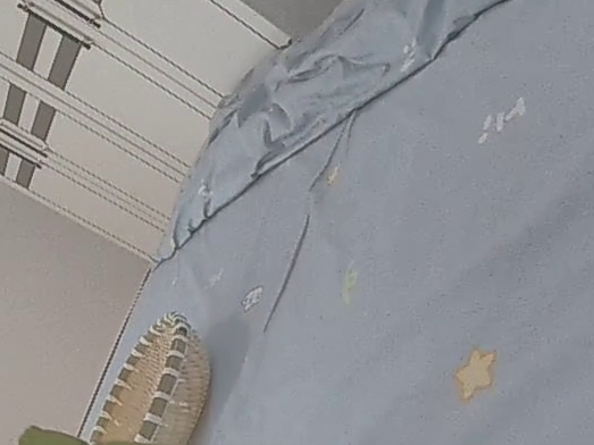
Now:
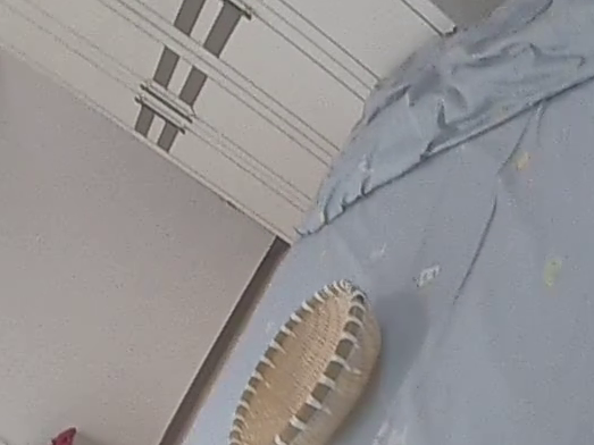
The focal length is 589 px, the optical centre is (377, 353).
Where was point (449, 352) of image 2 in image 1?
[264, 374]
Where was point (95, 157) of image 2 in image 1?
out of view
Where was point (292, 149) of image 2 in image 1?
[148, 175]
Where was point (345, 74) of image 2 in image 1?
[190, 95]
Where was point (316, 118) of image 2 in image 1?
[167, 141]
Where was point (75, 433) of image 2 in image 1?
out of view
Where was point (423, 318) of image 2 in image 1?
[244, 342]
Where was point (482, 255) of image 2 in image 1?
[293, 274]
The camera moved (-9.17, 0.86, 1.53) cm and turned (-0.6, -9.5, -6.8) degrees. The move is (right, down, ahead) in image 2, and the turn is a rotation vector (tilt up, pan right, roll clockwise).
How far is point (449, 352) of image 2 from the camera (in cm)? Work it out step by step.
Match in image 1: (264, 374)
Lens distortion: small
Without the rotation = (264, 374) rotated by (0.6, 9.5, 6.8) degrees = (362, 360)
Parallax in x = 362 - 449 = -87 px
Pixels from centre = 362 - 377 = -15 px
Depth = (focal length * move right - pixels from centre * move ahead) / parallax = (589 * (-9.17) - (-15) * 1.53) / (-87) = (-5401.13 - (-22.95)) / (-87) = -5378.18 / (-87) = 61.8 cm
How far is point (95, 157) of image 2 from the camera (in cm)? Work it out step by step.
Match in image 1: out of view, so can't triangulate
Estimated depth: about 347.1 cm
